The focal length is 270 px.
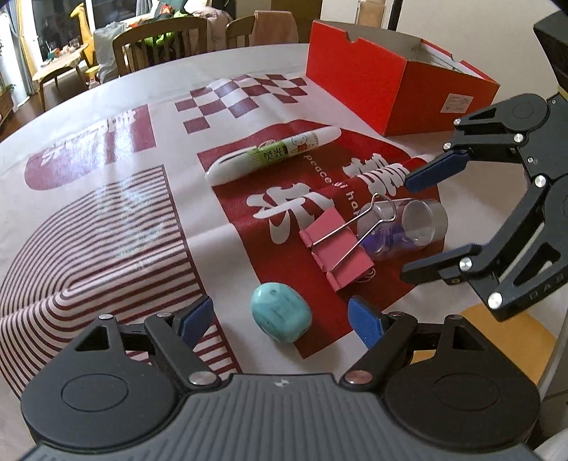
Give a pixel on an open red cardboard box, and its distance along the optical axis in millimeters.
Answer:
[391, 92], 251 millimeters

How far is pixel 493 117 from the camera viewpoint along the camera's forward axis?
127 mm

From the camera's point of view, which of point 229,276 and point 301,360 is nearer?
point 301,360

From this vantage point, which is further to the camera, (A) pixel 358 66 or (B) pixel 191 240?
(A) pixel 358 66

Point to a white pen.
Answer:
[273, 154]

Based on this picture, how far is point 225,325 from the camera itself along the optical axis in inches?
6.17

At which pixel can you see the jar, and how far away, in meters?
[401,227], 0.172 meters

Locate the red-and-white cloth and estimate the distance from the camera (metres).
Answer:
[107, 213], 0.202 metres

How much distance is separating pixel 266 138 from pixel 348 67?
0.166 m

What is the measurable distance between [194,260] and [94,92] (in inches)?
18.75

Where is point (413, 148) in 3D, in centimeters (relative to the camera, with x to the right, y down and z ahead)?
(16.4, -10.9, 28.6)

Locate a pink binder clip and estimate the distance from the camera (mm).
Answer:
[337,248], 174 mm

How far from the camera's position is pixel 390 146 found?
0.909 ft

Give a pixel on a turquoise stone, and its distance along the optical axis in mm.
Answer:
(280, 314), 144 mm

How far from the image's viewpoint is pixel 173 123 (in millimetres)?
288

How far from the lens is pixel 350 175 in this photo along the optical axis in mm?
240

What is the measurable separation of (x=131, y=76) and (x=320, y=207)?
0.487 meters

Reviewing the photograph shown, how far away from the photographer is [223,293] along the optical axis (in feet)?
0.552

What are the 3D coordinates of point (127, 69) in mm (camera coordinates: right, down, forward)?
(-693, -755, 874)

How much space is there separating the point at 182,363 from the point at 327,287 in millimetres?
125

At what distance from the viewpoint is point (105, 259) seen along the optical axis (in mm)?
176

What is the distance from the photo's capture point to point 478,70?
30.8cm

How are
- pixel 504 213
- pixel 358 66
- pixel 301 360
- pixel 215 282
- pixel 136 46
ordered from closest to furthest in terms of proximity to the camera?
pixel 301 360, pixel 215 282, pixel 504 213, pixel 358 66, pixel 136 46
